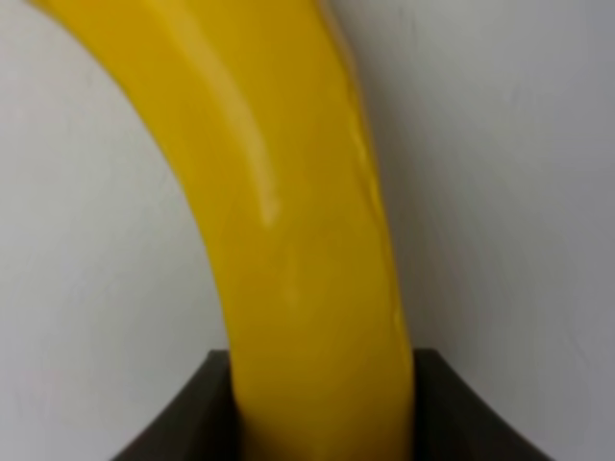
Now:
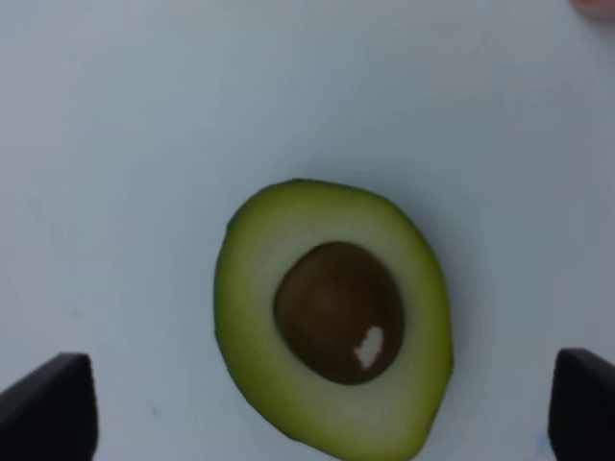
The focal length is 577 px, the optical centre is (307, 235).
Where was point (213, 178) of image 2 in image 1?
out of view
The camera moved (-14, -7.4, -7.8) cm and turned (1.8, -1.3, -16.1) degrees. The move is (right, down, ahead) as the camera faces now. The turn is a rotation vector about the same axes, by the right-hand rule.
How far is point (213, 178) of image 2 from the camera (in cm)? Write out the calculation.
Match in image 1: out of view, so can't triangulate
Depth ~ 19.3 cm
